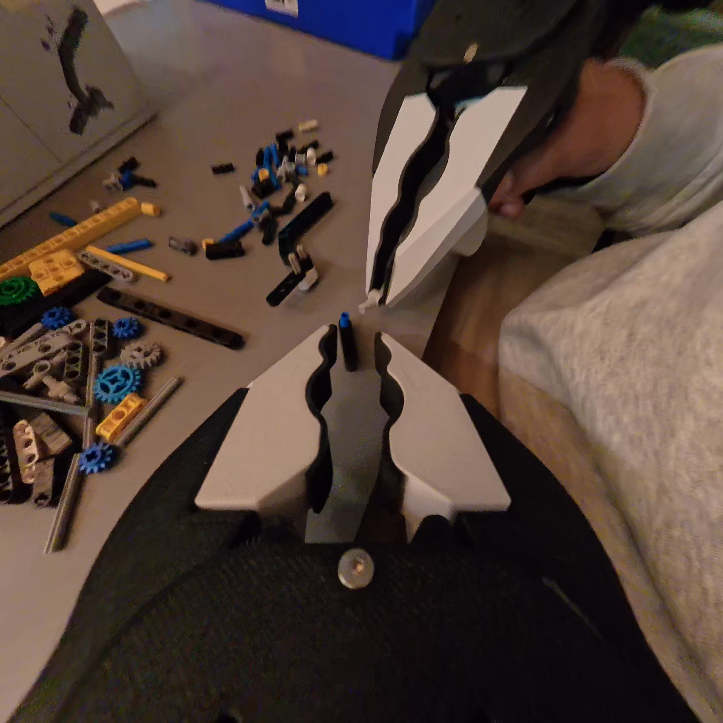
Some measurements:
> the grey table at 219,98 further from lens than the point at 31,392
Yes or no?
yes
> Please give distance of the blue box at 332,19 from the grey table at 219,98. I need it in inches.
6.3
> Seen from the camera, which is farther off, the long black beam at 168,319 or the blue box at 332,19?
blue box
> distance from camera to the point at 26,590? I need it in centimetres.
12.0
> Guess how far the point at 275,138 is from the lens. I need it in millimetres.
255
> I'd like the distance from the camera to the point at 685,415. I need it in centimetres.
10.9
